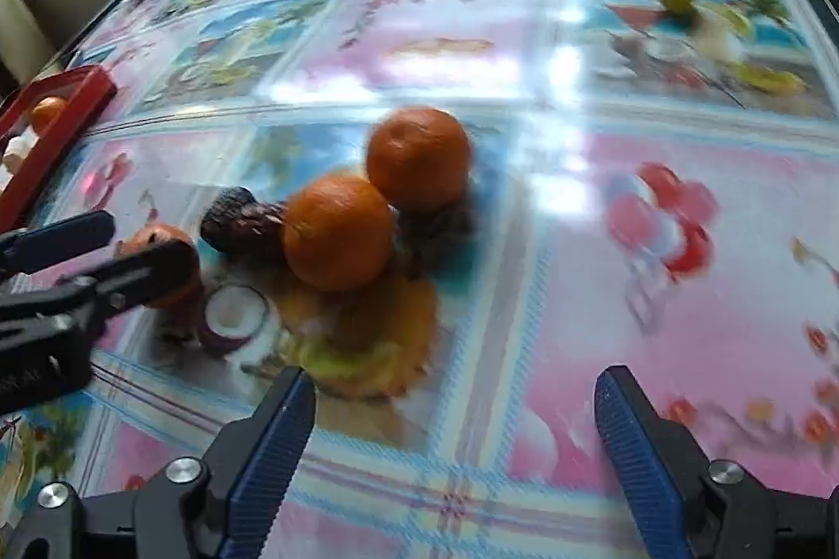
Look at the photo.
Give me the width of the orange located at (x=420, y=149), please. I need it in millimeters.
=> 34 millimeters wide.
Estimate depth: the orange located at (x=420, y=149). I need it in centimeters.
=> It's about 14.8 centimeters away.
